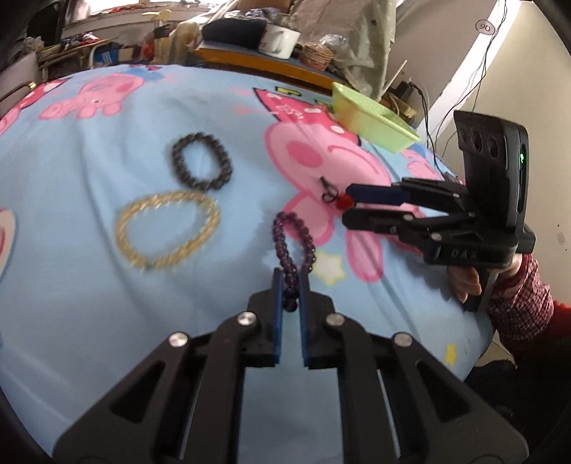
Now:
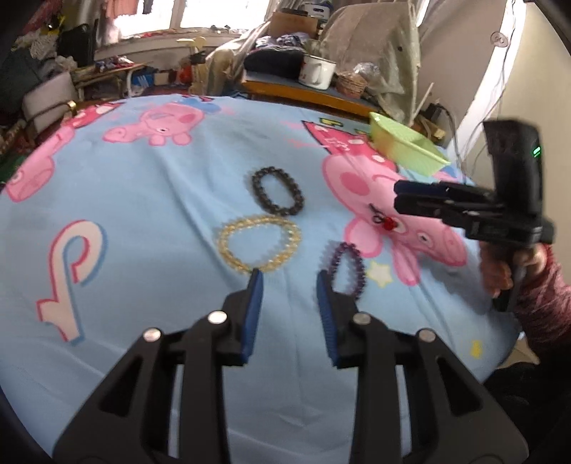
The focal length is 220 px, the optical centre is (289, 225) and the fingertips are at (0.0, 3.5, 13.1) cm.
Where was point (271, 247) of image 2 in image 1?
[179, 232]
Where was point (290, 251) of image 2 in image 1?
[203, 236]
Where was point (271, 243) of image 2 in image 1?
[181, 226]
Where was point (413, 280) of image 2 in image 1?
[373, 275]
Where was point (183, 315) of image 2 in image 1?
[75, 321]
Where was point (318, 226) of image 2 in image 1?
[246, 205]
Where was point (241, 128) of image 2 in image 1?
[180, 95]
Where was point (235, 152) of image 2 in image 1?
[164, 119]
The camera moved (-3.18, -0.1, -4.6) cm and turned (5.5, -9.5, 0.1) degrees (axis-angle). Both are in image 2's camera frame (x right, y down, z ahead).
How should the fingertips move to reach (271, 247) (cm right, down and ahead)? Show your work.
Match in image 1: (179, 232)
Lens distortion: too large to triangulate
Estimated depth ~ 17.8 cm
Right of the camera = (x - centre x) * depth / focal length = (271 - 289) * 17.8 / 220 = -1.5 cm
Down from the camera = (y - centre y) * depth / focal length = (247 - 225) * 17.8 / 220 = 1.8 cm
From the fingertips = (right, down, depth) - fingertips = (-1.5, 1.8, 17.8) - (0.0, 3.5, 13.1) = (-1.5, -1.7, 4.7) cm
Between the fingers? no
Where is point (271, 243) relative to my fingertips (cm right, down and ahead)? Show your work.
Match in image 1: (181, 226)
Lens distortion: too large to triangulate
Estimated depth ~ 18.1 cm
Right of the camera = (x - centre x) * depth / focal length = (271 - 289) * 18.1 / 220 = -1.5 cm
Down from the camera = (y - centre y) * depth / focal length = (243 - 225) * 18.1 / 220 = 1.5 cm
From the fingertips = (right, down, depth) - fingertips = (-1.5, 1.5, 18.1) - (0.0, 3.5, 13.1) = (-1.5, -2.0, 5.0) cm
Between the fingers? no
